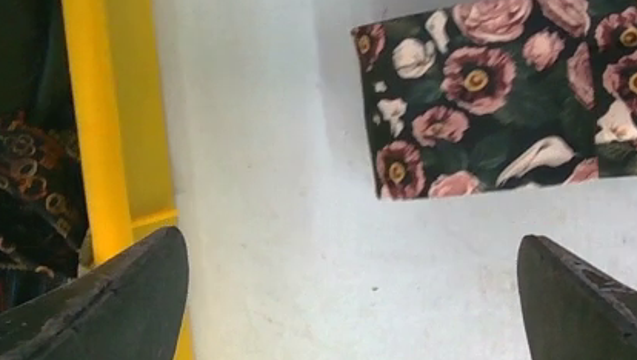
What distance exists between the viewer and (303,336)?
303 mm

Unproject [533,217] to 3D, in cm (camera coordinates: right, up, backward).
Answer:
(8.5, -1.5, -25.7)

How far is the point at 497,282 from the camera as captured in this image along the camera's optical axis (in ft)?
0.873

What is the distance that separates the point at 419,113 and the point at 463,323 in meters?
0.104

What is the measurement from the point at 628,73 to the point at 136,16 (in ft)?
0.667

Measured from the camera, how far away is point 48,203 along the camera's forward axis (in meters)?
0.259

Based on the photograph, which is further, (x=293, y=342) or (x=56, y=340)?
(x=293, y=342)

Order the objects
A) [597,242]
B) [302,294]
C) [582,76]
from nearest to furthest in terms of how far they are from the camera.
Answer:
[582,76] → [597,242] → [302,294]

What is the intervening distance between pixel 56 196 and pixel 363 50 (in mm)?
132

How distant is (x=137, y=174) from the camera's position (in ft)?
0.938

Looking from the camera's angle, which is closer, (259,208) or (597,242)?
(597,242)

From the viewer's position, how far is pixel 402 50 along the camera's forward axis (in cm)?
21.9

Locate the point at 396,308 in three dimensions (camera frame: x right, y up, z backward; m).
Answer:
(0.034, -0.055, -0.284)

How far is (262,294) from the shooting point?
1.012ft

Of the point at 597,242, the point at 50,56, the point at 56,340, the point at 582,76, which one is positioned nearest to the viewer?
the point at 56,340

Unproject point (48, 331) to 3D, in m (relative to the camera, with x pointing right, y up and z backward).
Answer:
(-0.037, -0.021, -0.092)

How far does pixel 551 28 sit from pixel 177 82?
177 mm

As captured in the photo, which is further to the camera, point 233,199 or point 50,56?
point 233,199

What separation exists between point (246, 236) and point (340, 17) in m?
0.107

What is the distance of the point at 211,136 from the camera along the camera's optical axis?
0.308 metres

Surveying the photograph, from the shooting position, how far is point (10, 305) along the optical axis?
28.2 centimetres

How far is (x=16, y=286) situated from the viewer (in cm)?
28.3

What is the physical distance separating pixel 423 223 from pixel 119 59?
144mm
